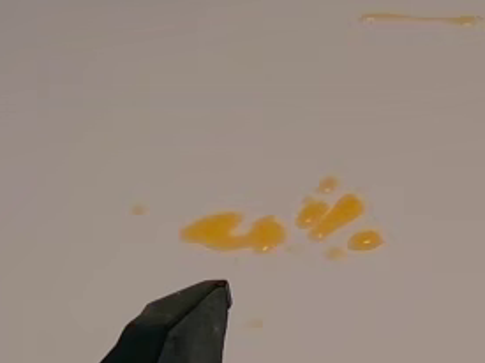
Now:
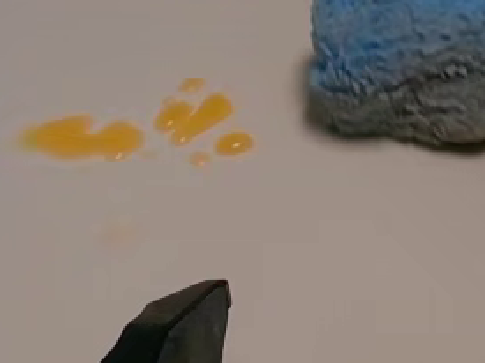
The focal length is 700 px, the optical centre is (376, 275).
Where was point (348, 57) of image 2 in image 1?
moved
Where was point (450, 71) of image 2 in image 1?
moved
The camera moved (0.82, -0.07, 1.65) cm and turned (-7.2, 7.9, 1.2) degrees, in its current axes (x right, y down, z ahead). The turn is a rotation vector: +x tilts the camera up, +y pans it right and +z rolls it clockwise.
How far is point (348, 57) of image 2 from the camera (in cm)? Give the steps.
Match in image 1: it moved, so can't triangulate
Estimated depth ~ 22.2 cm
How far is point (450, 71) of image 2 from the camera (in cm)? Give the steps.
Match in image 1: it moved, so can't triangulate
Estimated depth ~ 22.0 cm
